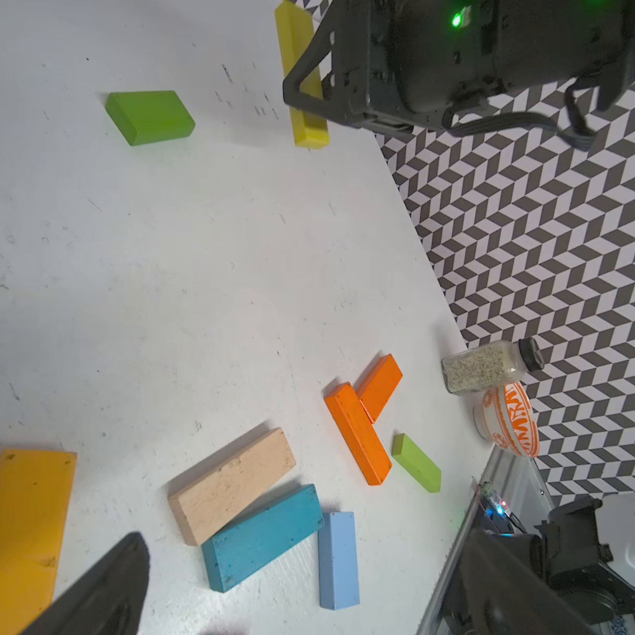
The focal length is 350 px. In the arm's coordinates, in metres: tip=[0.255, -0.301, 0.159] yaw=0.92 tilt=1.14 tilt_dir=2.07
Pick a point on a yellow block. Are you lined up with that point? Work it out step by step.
Yellow block: at (11, 587)
Going straight down, the gripper lands at: (113, 540)
Offset right in the image: about -0.041 m
Offset up in the image: about -0.017 m
Image right, in the arm's axes = (cos(yaw), sin(yaw)) = (cos(0.92), sin(0.92)) = (0.606, 0.796)
Image up, in the arm's axes = (-sin(yaw), cos(yaw)) = (-0.796, 0.606)
Move = offset right * image right + offset up * image up = -0.041 * (0.606, 0.796) + (-0.017) * (-0.796, 0.606) = (-0.011, -0.043) m
Target = tip + move = (0.255, -0.301) + (-0.011, -0.043) = (0.244, -0.344) m
Distance to move = sqrt((-0.011)^2 + (-0.043)^2) = 0.044 m
Lined up (within 0.02 m)? 0.044 >= 0.02, so no
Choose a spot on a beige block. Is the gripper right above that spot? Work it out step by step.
Beige block: at (223, 492)
Going straight down, the gripper lands at: (113, 540)
Offset right in the image: about 0.058 m
Offset up in the image: about 0.025 m
Image right, in the arm's axes = (cos(yaw), sin(yaw)) = (cos(0.92), sin(0.92)) = (0.606, 0.796)
Image up, in the arm's axes = (-sin(yaw), cos(yaw)) = (-0.796, 0.606)
Move = offset right * image right + offset up * image up = 0.058 * (0.606, 0.796) + 0.025 * (-0.796, 0.606) = (0.015, 0.061) m
Target = tip + move = (0.255, -0.301) + (0.015, 0.061) = (0.270, -0.240) m
Distance to move = sqrt(0.015^2 + 0.061^2) = 0.063 m
Lined up (within 0.02 m)? 0.063 >= 0.02, so no
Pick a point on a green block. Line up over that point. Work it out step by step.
Green block: at (149, 115)
Going straight down, the gripper lands at: (113, 540)
Offset right in the image: about -0.044 m (measured parallel to the ground, though from here the point appears right of the landing spot)
Offset up in the image: about 0.263 m
Image right, in the arm's axes = (cos(yaw), sin(yaw)) = (cos(0.92), sin(0.92)) = (0.606, 0.796)
Image up, in the arm's axes = (-sin(yaw), cos(yaw)) = (-0.796, 0.606)
Move = offset right * image right + offset up * image up = -0.044 * (0.606, 0.796) + 0.263 * (-0.796, 0.606) = (-0.236, 0.124) m
Target = tip + move = (0.255, -0.301) + (-0.236, 0.124) = (0.019, -0.177) m
Distance to move = sqrt((-0.236)^2 + 0.124^2) = 0.267 m
Lined up to begin with (within 0.02 m)? 0.267 >= 0.02, so no
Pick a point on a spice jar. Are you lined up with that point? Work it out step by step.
Spice jar: at (498, 362)
Going straight down, the gripper lands at: (113, 540)
Offset right in the image: about 0.401 m
Offset up in the image: about 0.188 m
Image right, in the arm's axes = (cos(yaw), sin(yaw)) = (cos(0.92), sin(0.92)) = (0.606, 0.796)
Image up, in the arm's axes = (-sin(yaw), cos(yaw)) = (-0.796, 0.606)
Move = offset right * image right + offset up * image up = 0.401 * (0.606, 0.796) + 0.188 * (-0.796, 0.606) = (0.093, 0.433) m
Target = tip + move = (0.255, -0.301) + (0.093, 0.433) = (0.348, 0.132) m
Distance to move = sqrt(0.093^2 + 0.433^2) = 0.443 m
Lined up (within 0.02 m)? 0.443 >= 0.02, so no
